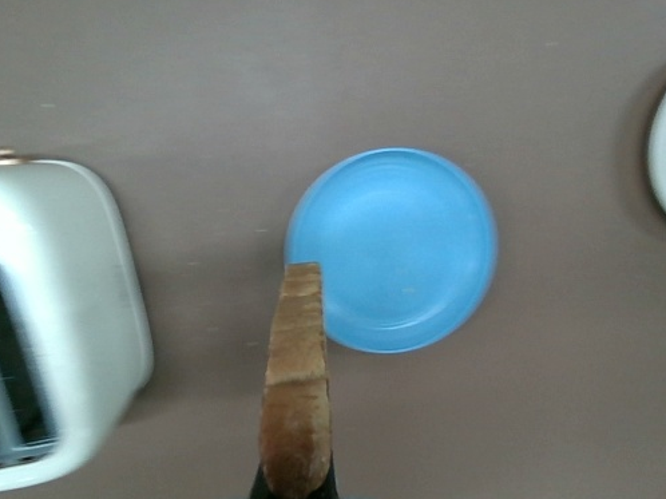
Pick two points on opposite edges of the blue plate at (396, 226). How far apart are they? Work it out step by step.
Actual span ≈ 19.8 cm
Opposite edges: (346, 161), (446, 335)
Span in pixels = √((446 - 346)² + (335 - 161)²) = 201 px
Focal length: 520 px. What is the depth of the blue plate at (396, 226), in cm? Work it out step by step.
Depth = focal length × actual span / span in pixels = 520 × 19.8 / 201 = 51.2 cm
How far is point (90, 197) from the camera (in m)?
0.427
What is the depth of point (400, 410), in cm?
55.6
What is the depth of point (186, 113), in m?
0.464
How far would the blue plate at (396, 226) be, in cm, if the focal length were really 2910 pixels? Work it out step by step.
Depth = focal length × actual span / span in pixels = 2910 × 19.8 / 201 = 286.7 cm
